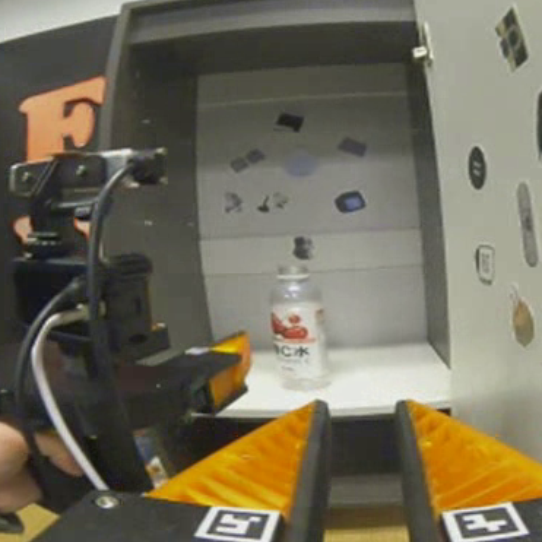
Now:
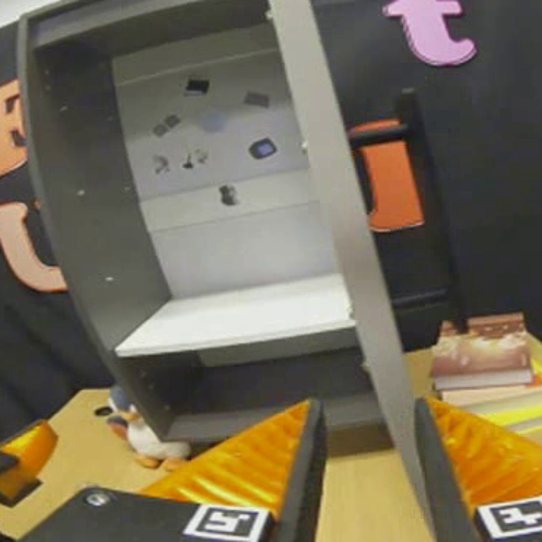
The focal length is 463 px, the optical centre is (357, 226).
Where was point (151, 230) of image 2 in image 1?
[206, 273]
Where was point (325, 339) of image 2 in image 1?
[373, 414]
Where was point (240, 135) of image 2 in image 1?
[328, 183]
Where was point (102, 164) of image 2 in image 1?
[168, 191]
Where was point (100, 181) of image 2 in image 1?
[162, 210]
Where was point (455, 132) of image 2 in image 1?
hidden
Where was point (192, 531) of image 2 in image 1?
on the gripper
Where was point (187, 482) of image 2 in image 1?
on the gripper
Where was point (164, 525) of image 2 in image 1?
on the gripper
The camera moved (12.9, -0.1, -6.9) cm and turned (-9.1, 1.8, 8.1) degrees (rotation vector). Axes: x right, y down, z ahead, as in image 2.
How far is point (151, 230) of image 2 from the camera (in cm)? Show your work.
Same point in image 1: (206, 273)
Lens distortion: too large to triangulate
Depth by eye ≈ 88.9 cm
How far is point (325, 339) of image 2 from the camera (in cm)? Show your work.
Same point in image 1: (373, 414)
Lens distortion: too large to triangulate
Depth by eye ≈ 101.6 cm
